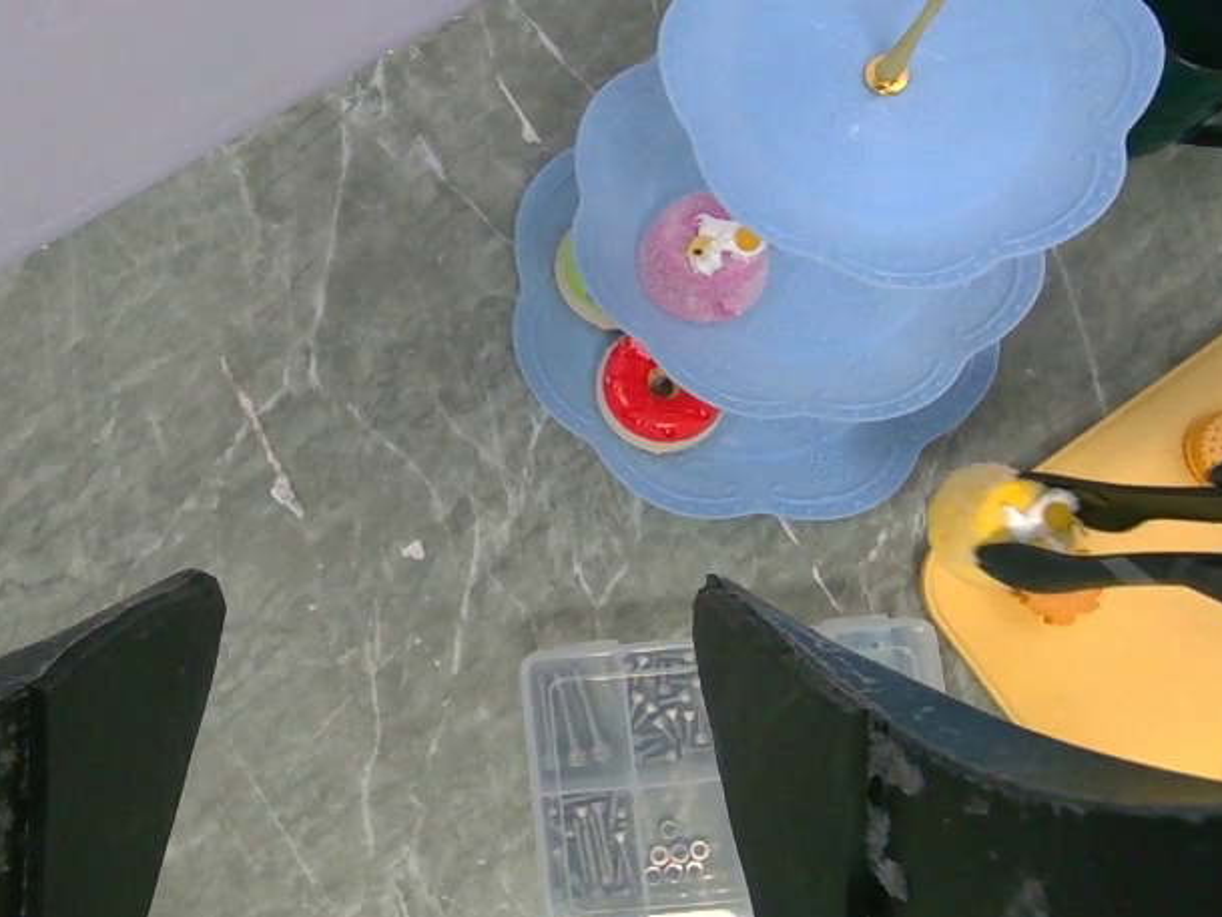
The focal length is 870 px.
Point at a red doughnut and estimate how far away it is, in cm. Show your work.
Position in the image: (663, 420)
Edge pixels: (600, 365), (693, 442)
Span in pixels = √((693 - 600)² + (442 - 365)²) = 121 px
True span ≈ 6.2 cm
Depth = focal length · true span / span in pixels = 870 · 6.2 / 121 = 44.6 cm
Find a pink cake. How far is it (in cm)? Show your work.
Position in the image: (699, 259)
Edge pixels: (655, 221), (745, 307)
Span in pixels = √((745 - 655)² + (307 - 221)²) = 124 px
True span ≈ 5.3 cm
Depth = focal length · true span / span in pixels = 870 · 5.3 / 124 = 37.2 cm
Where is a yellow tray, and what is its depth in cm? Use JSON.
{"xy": [1166, 683], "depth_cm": 44.2}
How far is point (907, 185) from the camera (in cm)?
28.0
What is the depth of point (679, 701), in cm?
41.9
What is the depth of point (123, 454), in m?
0.492
